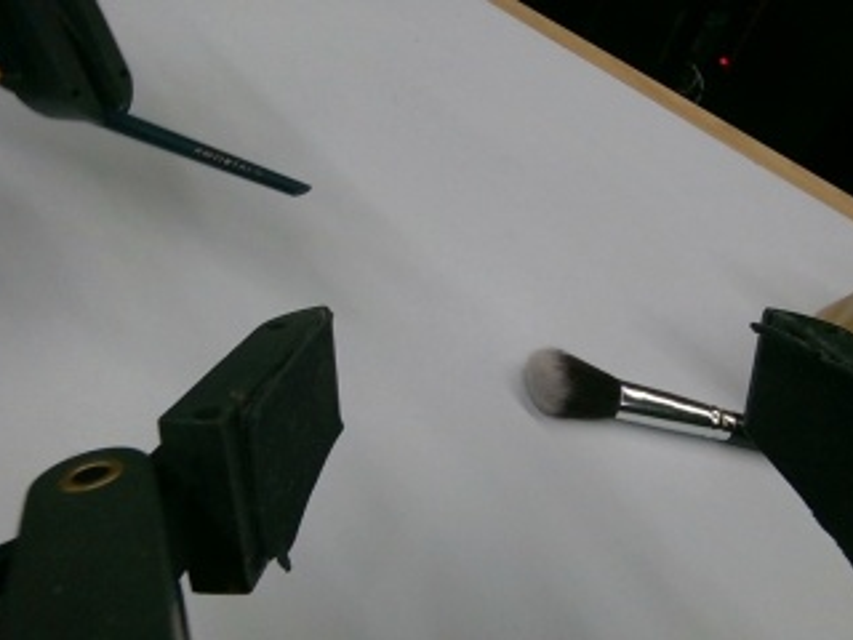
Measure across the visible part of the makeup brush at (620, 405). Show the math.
Real size ≈ 7.9 cm
Opposite edges: (526, 372), (714, 439)
Size in pixels = √((714 − 526)² + (439 − 372)²) = 200 px
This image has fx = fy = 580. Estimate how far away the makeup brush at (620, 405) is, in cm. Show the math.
Distance from the camera = focal length × real size ÷ size in pixels = 580 × 7.9 ÷ 200 = 22.9 cm
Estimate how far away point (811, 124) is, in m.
1.554
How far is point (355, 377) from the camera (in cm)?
21.1
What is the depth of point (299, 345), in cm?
8.4
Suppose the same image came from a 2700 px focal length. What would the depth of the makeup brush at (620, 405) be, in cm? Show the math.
Distance from the camera = focal length × real size ÷ size in pixels = 2700 × 7.9 ÷ 200 = 106.7 cm
